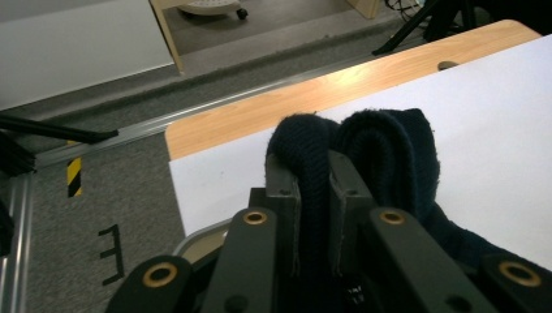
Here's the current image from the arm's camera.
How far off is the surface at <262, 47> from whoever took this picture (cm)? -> 154.3 cm
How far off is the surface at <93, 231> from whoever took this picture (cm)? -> 99.5 cm
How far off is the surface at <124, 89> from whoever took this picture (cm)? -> 135.8 cm
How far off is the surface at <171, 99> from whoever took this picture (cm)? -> 135.1 cm
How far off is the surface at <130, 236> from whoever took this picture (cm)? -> 97.9 cm
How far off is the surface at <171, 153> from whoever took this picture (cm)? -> 45.3 cm
